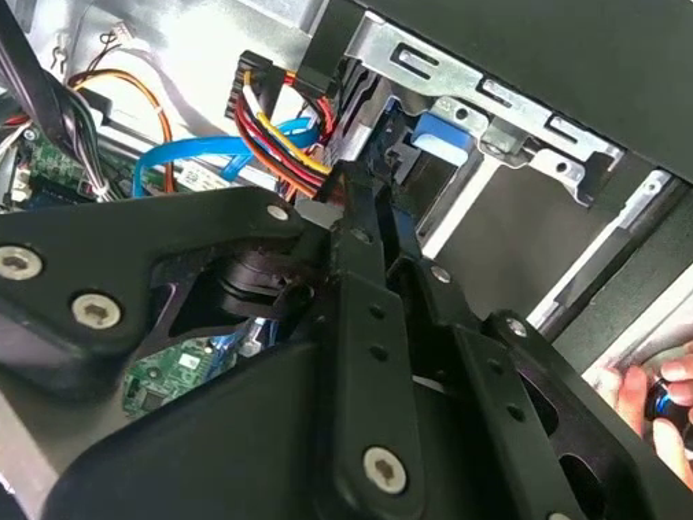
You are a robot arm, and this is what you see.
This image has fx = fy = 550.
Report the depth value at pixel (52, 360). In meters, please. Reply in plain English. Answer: Pixel (52, 360) lies at roughly 0.064m from the camera.
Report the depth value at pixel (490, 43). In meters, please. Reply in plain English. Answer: Pixel (490, 43) lies at roughly 0.130m from the camera.
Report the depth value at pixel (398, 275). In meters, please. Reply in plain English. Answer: Pixel (398, 275) lies at roughly 0.131m from the camera.
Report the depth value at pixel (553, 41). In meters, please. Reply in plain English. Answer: Pixel (553, 41) lies at roughly 0.130m from the camera.
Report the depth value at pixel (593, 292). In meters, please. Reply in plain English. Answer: Pixel (593, 292) lies at roughly 0.172m from the camera.
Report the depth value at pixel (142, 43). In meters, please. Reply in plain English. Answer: Pixel (142, 43) lies at roughly 0.288m from the camera.
